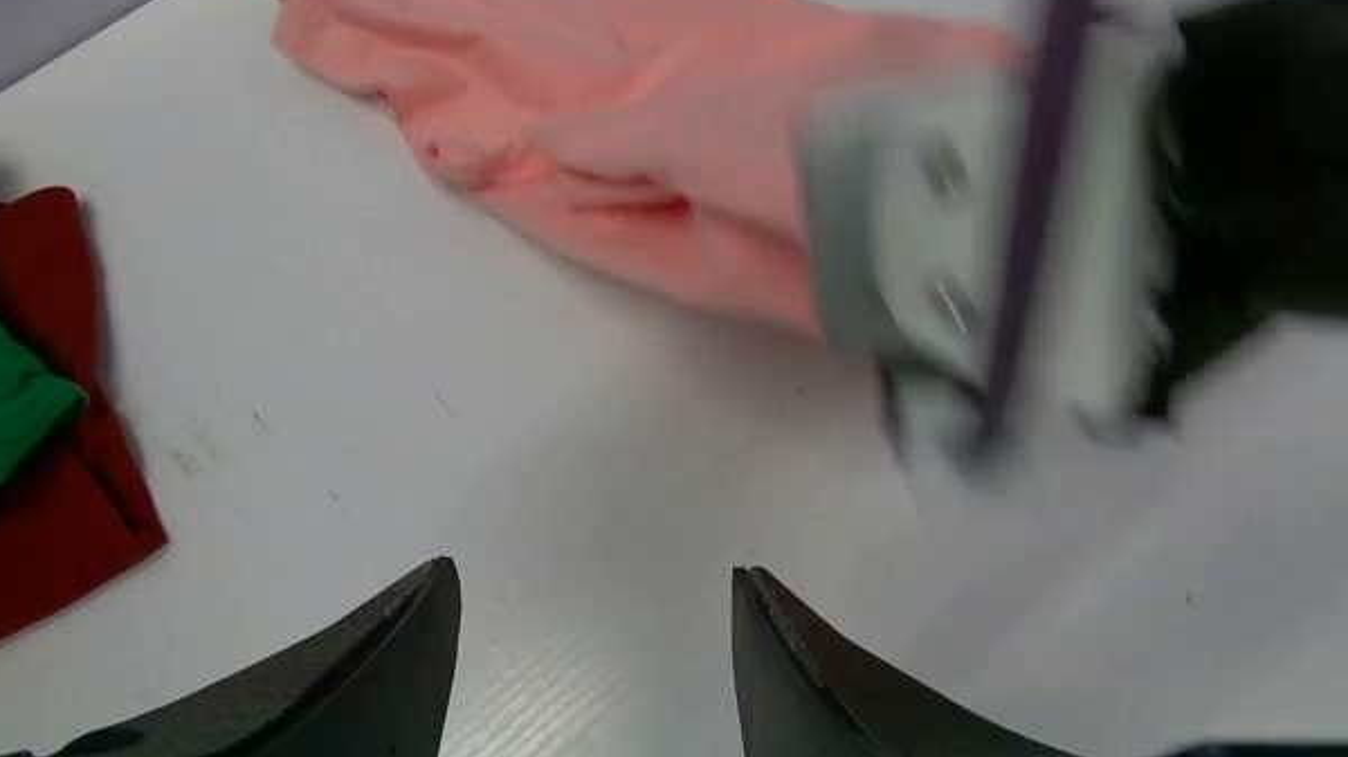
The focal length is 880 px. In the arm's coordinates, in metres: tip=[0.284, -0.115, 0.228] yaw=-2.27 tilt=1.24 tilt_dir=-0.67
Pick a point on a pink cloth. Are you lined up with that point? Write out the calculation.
Pink cloth: at (607, 84)
Spot straight below the gripper: (655, 709)
Gap right in the picture ≈ -0.023 m
Gap up in the picture ≈ 0.297 m
Picture right, in the arm's axes = (cos(yaw), sin(yaw)) = (cos(-2.27), sin(-2.27)) = (-0.644, -0.765)
Picture up, in the arm's axes = (-sin(yaw), cos(yaw)) = (0.765, -0.644)
Move = gap right × picture right + gap up × picture up = -0.023 × (-0.644, -0.765) + 0.297 × (0.765, -0.644) = (0.242, -0.174) m
New position = tip + move = (0.284, -0.115) + (0.242, -0.174) = (0.526, -0.289) m
Length of the move = √(0.242² + (-0.174)²) = 0.298 m
Lined up (within 0.02 m)? 0.298 ≥ 0.02, so no
